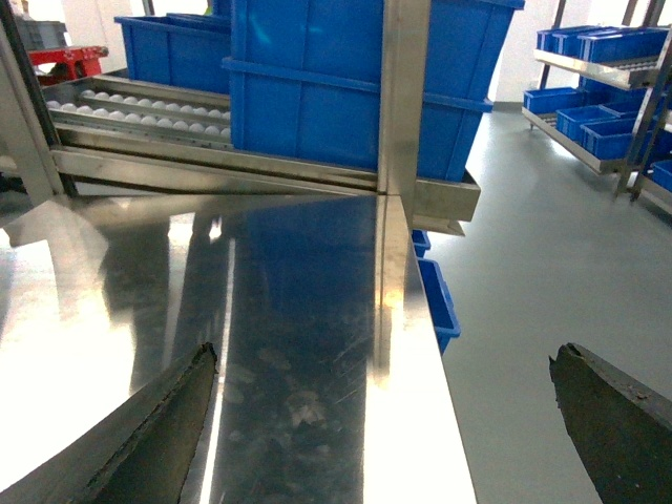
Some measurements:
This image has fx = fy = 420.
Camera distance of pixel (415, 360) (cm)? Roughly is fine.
39 cm.
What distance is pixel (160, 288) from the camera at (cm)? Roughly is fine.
50 cm.
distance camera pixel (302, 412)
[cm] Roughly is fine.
34 cm.
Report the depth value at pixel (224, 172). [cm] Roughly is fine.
76 cm.
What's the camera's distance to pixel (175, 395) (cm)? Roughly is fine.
8 cm.
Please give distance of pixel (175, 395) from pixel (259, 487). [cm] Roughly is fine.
25 cm.
